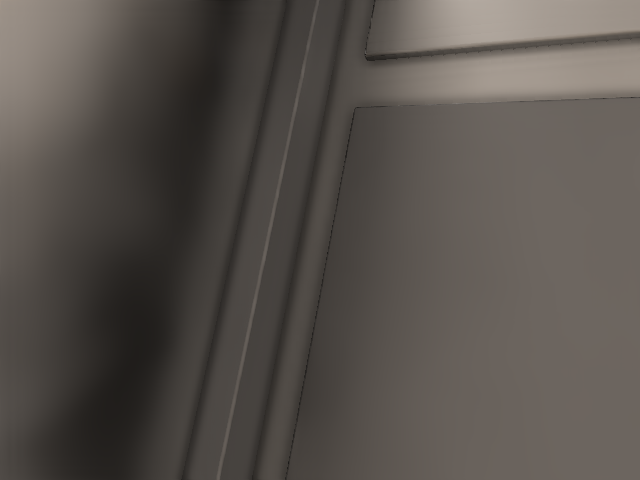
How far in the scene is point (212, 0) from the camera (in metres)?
0.187

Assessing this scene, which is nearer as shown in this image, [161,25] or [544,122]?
[161,25]

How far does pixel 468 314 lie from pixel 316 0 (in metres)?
0.179

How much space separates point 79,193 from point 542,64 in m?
0.206

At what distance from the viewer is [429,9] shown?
0.229 metres

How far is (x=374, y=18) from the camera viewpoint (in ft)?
0.795

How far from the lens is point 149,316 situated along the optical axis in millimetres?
174

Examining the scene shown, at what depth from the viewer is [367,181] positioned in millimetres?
222

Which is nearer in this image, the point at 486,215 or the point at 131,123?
the point at 131,123

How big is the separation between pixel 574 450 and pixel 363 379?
0.283ft

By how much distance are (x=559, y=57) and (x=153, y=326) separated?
0.218 meters

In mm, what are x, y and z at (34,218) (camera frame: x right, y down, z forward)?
(-86, -6, 130)

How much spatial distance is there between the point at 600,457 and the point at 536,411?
25 mm

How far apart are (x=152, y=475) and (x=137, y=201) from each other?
0.117 m

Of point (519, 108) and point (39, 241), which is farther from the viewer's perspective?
point (519, 108)

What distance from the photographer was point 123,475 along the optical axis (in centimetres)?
17.0

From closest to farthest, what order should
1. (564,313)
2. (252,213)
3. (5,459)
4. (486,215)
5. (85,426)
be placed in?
(5,459)
(85,426)
(564,313)
(486,215)
(252,213)

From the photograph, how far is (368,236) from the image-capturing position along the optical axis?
216 mm

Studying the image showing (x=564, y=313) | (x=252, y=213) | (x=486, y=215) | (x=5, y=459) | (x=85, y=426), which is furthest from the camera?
(x=252, y=213)

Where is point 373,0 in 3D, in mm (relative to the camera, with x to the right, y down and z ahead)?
(31, -140, 251)

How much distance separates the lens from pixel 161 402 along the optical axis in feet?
0.606

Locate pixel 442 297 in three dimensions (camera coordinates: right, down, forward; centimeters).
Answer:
(5.5, 2.6, 19.4)

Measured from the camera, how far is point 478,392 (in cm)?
18.0
